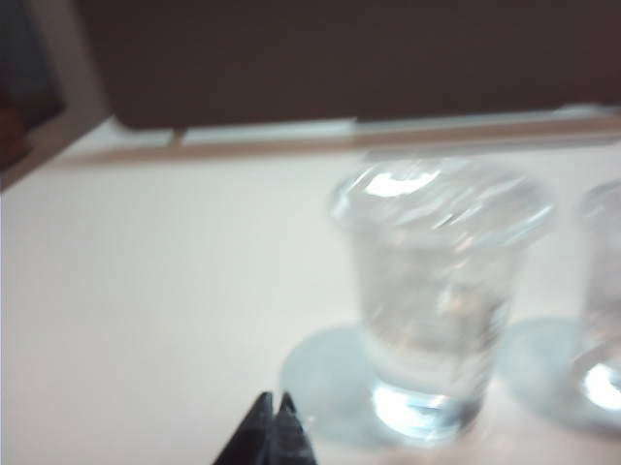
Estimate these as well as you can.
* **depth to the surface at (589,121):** 72.7 cm
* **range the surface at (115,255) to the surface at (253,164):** 26.7 cm
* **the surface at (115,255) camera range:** 45.4 cm
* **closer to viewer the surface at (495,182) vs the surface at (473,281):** the surface at (473,281)
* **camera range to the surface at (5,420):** 28.1 cm
